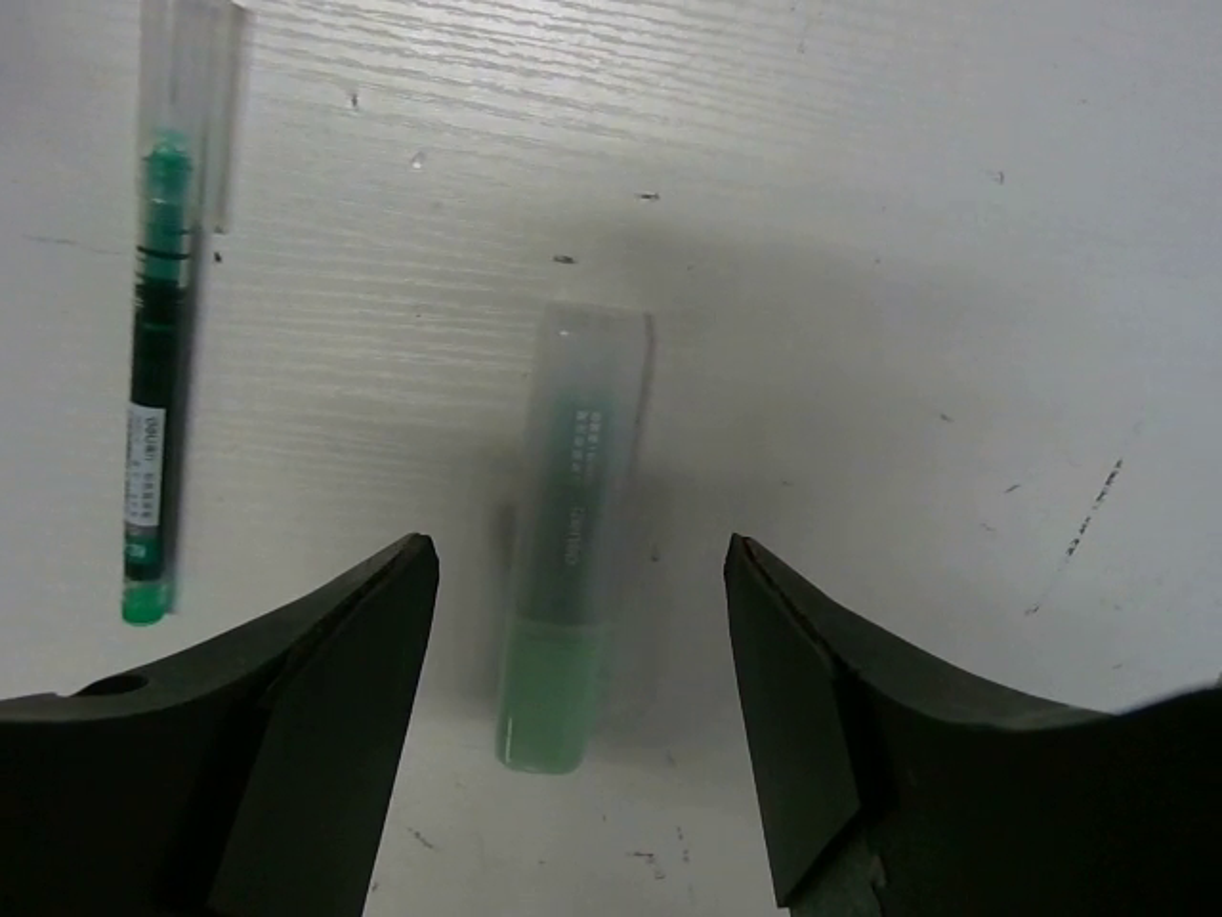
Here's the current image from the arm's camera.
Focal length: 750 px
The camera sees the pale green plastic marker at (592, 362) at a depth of 167 millimeters.
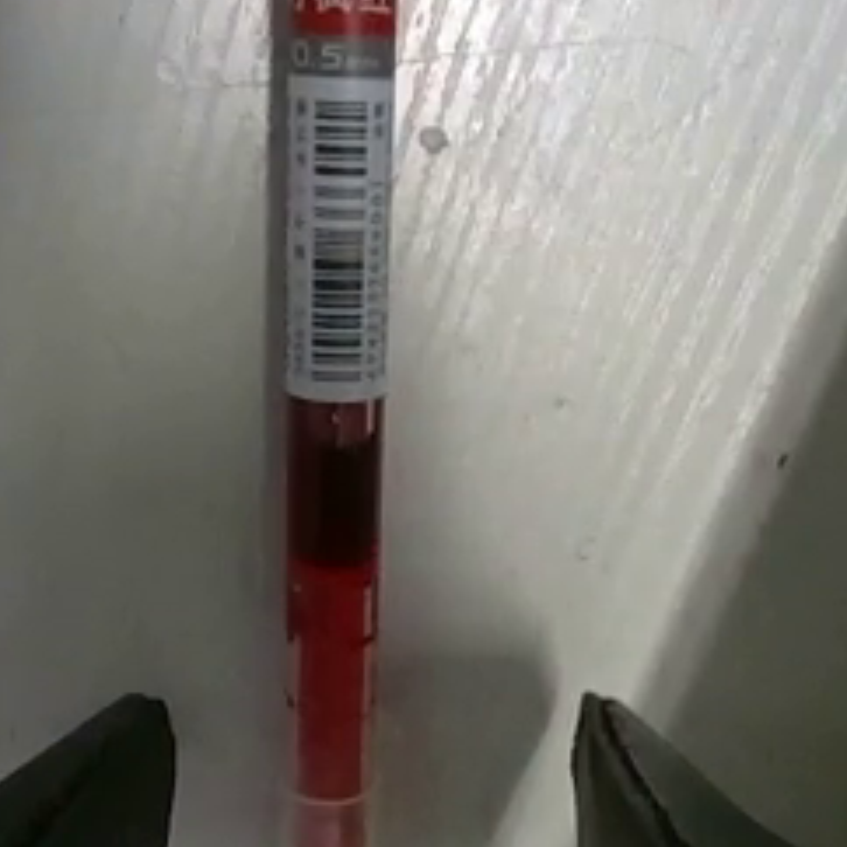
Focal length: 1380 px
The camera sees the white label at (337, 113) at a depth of 122 millimeters.
